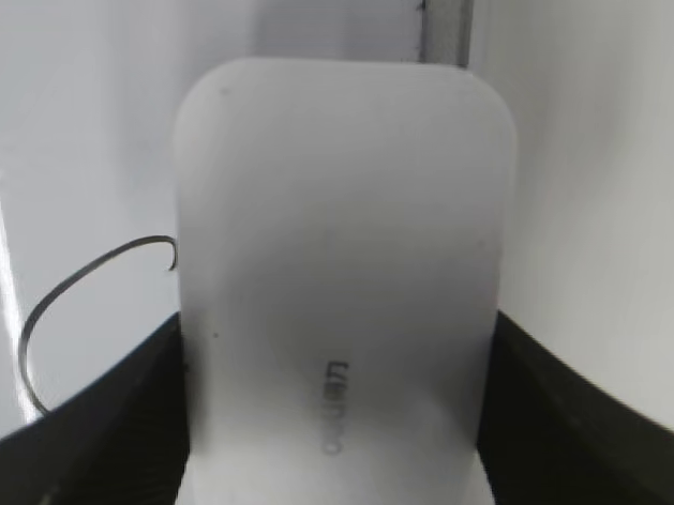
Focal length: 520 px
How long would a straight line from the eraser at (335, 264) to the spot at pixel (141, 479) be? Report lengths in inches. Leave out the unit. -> 1.9
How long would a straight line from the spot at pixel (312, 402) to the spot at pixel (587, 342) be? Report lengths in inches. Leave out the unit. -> 4.4
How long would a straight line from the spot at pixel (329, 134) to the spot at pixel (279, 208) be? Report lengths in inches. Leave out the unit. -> 0.7
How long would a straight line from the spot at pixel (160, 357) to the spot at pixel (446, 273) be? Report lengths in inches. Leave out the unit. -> 2.2
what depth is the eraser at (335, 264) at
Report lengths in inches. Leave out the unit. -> 4.1
